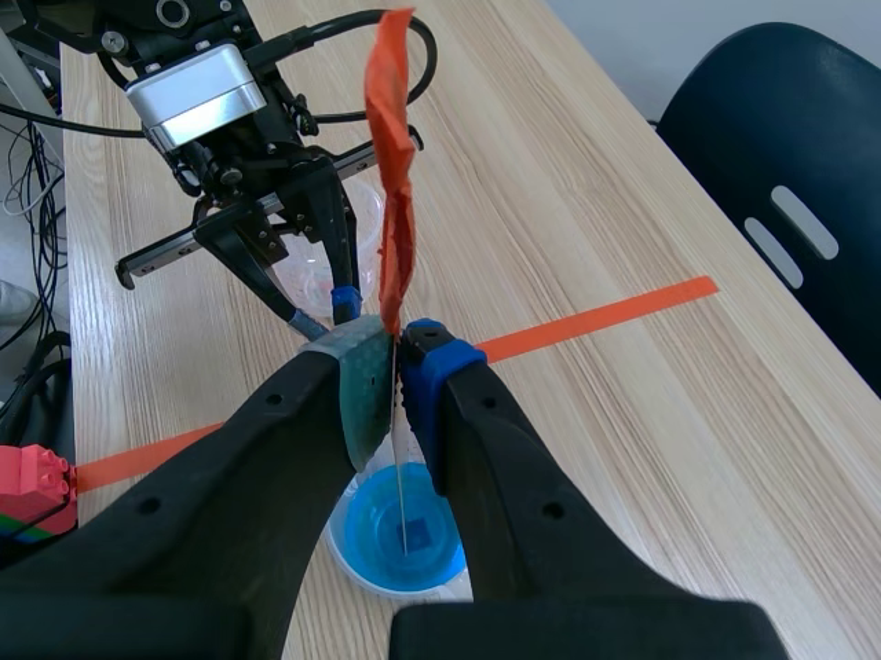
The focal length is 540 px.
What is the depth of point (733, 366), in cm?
45.0
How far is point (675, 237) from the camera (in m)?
0.521
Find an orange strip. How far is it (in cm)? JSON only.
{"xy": [120, 466], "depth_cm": 38.2}
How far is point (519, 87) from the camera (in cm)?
63.1
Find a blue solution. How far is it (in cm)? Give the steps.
Location: (372, 549)
Edge pixels: (376, 473), (415, 591)
Apparent size = sqrt((415 - 376)^2 + (591 - 473)^2) = 124 px
Real size: about 7.5 cm
Distance from the camera = focal length * real size / apparent size = 540 * 7.5 / 124 = 32.7 cm
